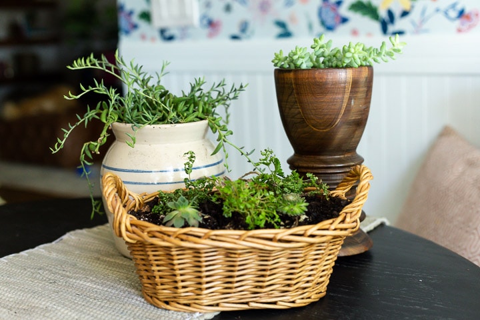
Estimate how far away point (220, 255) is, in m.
0.689
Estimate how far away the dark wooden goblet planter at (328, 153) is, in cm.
87.9
